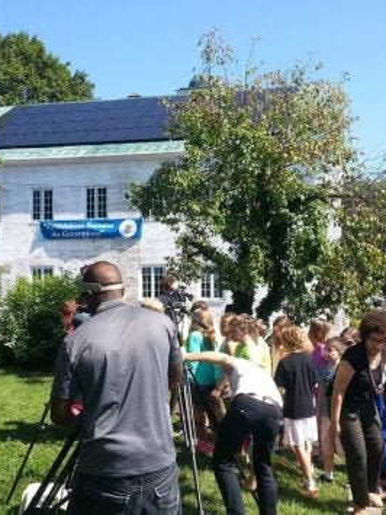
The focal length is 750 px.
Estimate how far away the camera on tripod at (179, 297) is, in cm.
684.2
